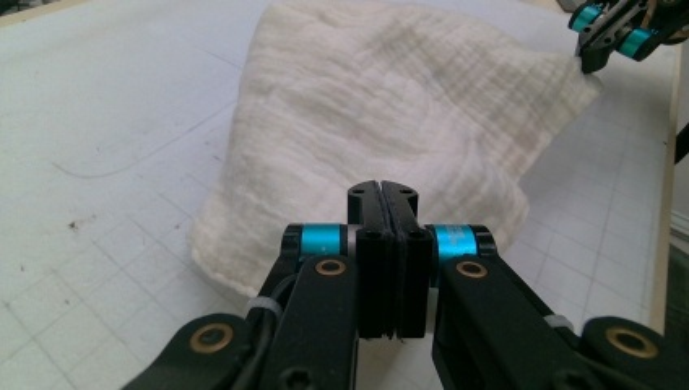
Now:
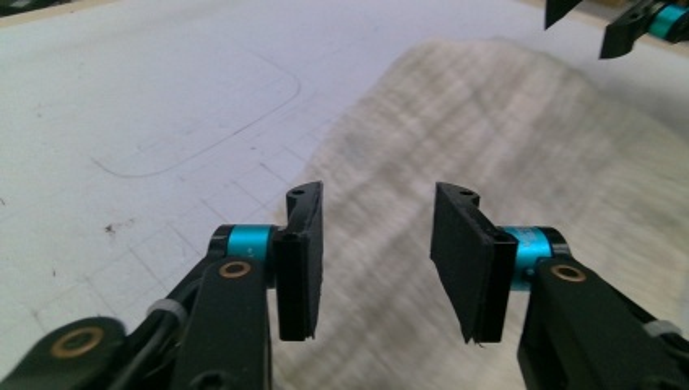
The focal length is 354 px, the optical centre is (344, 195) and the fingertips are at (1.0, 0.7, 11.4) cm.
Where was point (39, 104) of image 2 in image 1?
[1, 114]
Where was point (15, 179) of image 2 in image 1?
out of view
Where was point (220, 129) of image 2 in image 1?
[175, 127]
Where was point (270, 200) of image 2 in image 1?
[224, 190]
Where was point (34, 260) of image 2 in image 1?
[3, 258]
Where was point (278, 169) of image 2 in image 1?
[231, 161]
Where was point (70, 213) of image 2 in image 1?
[34, 214]
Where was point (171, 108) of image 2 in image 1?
[128, 110]
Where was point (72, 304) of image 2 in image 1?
[41, 294]
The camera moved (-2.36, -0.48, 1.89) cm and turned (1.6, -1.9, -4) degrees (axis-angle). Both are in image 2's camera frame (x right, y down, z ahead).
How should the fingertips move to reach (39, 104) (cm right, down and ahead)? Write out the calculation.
In image 1: (1, 114)
Lens distortion: small, but there's too little parallax to triangulate reliably
Depth by eye ≈ 22.2 cm
Right of the camera ≈ -19.4 cm
Down from the camera ≈ -5.7 cm
Offset = (right, down, depth) - fingertips = (-19.4, -5.7, 22.2) - (1.0, 0.7, 11.4) = (-20.4, -6.4, 10.8) cm
Between the fingers? no
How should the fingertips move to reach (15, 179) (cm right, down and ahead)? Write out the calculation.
In image 1: out of view, so can't triangulate
Depth by eye ≈ 18.1 cm
Right of the camera ≈ -17.0 cm
Down from the camera ≈ -0.8 cm
Offset = (right, down, depth) - fingertips = (-17.0, -0.8, 18.1) - (1.0, 0.7, 11.4) = (-18.0, -1.5, 6.7) cm
Between the fingers? no
